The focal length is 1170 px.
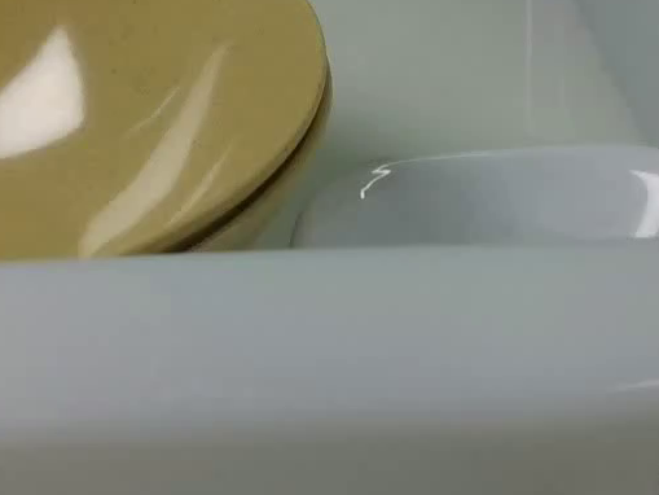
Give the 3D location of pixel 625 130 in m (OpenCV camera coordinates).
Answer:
(0.109, -0.043, 0.429)

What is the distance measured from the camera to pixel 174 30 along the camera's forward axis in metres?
0.334

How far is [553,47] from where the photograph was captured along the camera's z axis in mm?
484

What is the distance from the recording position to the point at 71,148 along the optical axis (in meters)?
0.345

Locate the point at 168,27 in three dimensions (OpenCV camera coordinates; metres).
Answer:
(-0.046, -0.064, 0.336)

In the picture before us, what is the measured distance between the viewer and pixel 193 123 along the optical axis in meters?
0.318

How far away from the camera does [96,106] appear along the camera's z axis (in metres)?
0.346

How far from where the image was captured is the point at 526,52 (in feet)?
1.576

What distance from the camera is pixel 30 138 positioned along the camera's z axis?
35.1 cm

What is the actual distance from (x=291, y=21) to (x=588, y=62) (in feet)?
0.692

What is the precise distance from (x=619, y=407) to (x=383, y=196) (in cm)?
19.5

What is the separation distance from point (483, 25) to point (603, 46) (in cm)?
6.0

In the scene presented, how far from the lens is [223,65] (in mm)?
315

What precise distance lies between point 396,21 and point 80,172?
0.695ft

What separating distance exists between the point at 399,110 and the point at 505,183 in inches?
5.28

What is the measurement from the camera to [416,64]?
18.80 inches

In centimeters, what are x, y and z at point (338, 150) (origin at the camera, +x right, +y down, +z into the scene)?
(0.3, -3.5, 42.6)
